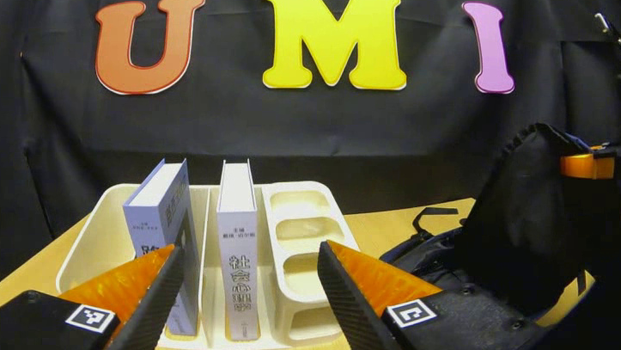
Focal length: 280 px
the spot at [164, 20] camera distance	18.6 in
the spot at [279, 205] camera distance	15.4 in
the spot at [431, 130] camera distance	25.2 in
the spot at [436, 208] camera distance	27.8 in
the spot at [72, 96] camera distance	18.4 in
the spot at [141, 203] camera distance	7.7 in
